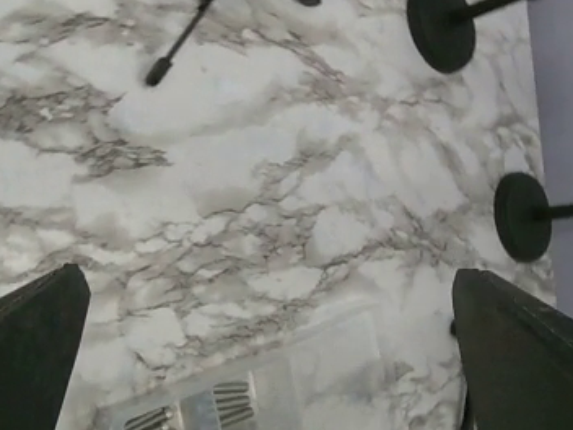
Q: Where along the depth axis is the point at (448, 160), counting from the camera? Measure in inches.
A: 26.9
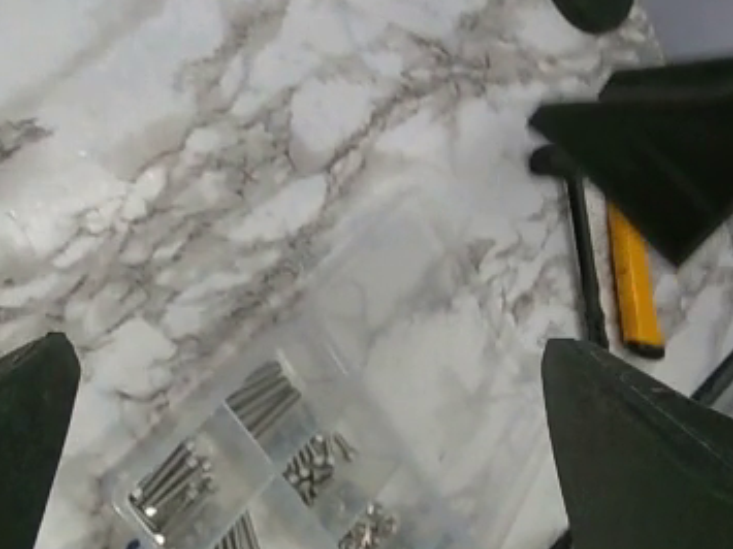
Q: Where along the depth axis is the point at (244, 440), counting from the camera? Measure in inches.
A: 16.1
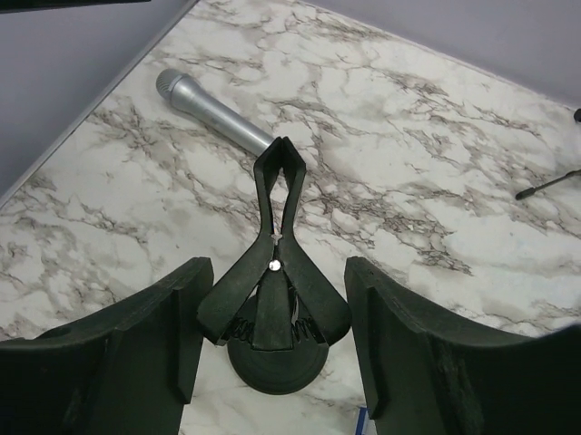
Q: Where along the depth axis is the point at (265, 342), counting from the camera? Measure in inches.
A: 4.4
